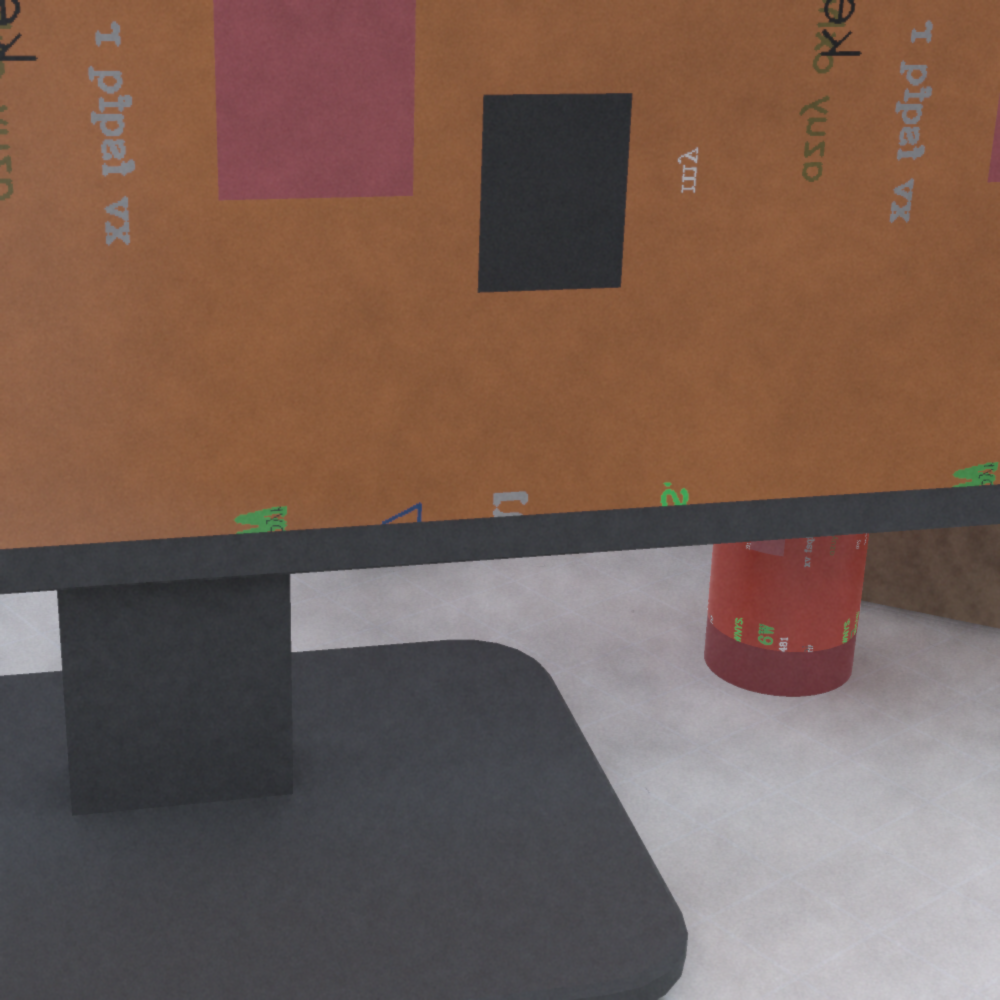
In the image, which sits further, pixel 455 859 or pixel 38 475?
pixel 455 859

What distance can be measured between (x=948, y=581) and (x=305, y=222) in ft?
0.912

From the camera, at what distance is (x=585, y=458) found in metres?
0.437

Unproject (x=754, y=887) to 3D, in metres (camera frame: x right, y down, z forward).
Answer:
(0.063, 0.096, 0.451)

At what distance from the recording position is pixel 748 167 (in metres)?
0.418

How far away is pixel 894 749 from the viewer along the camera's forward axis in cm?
51.6

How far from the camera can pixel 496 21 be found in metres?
0.392

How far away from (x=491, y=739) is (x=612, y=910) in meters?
0.082

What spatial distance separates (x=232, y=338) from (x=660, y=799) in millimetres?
175

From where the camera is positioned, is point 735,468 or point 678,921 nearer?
point 678,921

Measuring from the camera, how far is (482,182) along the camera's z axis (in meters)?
0.405

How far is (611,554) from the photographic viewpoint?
0.633 metres

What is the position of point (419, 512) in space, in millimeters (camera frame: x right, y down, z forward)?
(-19, 3, 432)

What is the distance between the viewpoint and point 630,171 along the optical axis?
41.2cm

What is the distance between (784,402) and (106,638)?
17.3 cm

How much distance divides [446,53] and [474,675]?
0.654 feet

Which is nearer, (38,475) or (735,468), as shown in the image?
(38,475)

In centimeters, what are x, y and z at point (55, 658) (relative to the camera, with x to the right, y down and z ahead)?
(-13.4, 4.8, 55.0)

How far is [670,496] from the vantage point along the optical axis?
1.465ft

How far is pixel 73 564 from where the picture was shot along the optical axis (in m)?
0.417

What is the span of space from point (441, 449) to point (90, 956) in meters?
0.138
